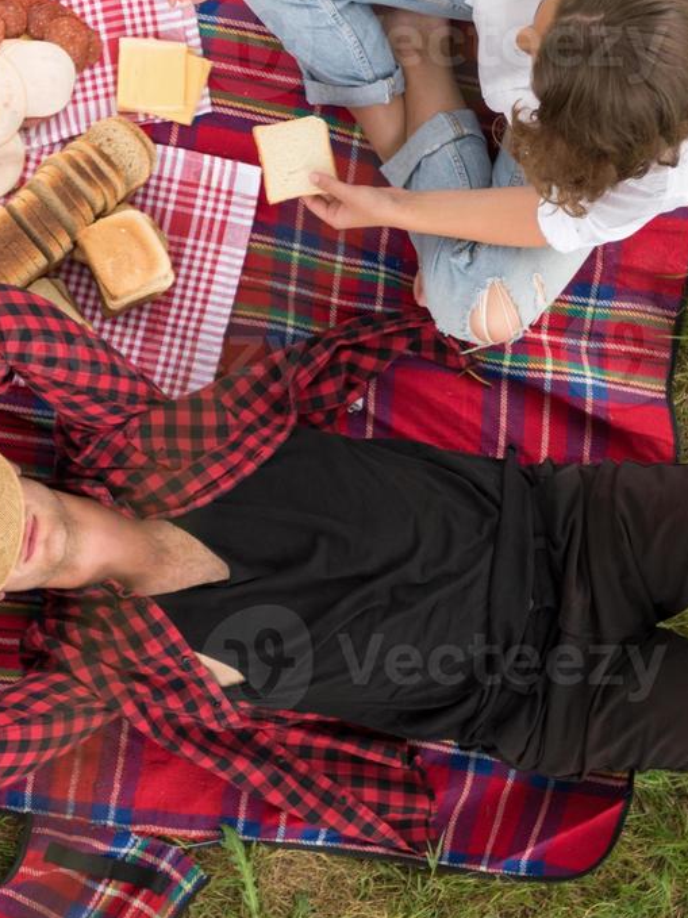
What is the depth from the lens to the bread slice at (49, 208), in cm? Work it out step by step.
Opposite edges: (83, 168), (24, 232)
Real size across the view ~ 26.0 cm
Size in pixels = sqrt((83 - 24)**2 + (232 - 168)**2) = 87 px
Focal length ~ 1240 px
Distance from the camera = focal length * real size / size in pixels = 1240 * 26.0 / 87 = 370.6 cm
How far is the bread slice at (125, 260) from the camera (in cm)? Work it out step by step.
Opposite edges: (105, 216), (148, 300)
Real size across the view ~ 28.9 cm
Size in pixels = sqrt((148 - 105)**2 + (300 - 216)**2) = 94 px
Distance from the camera = focal length * real size / size in pixels = 1240 * 28.9 / 94 = 381.2 cm
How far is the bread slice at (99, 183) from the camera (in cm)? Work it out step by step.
Opposite edges: (88, 153), (114, 210)
Real size across the view ~ 18.7 cm
Size in pixels = sqrt((114 - 88)**2 + (210 - 153)**2) = 63 px
Distance from the camera = focal length * real size / size in pixels = 1240 * 18.7 / 63 = 368.1 cm
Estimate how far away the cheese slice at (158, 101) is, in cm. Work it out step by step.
Opposite edges: (207, 59), (161, 119)
Real size across the view ~ 24.2 cm
Size in pixels = sqrt((207 - 161)**2 + (119 - 59)**2) = 76 px
Distance from the camera = focal length * real size / size in pixels = 1240 * 24.2 / 76 = 394.8 cm
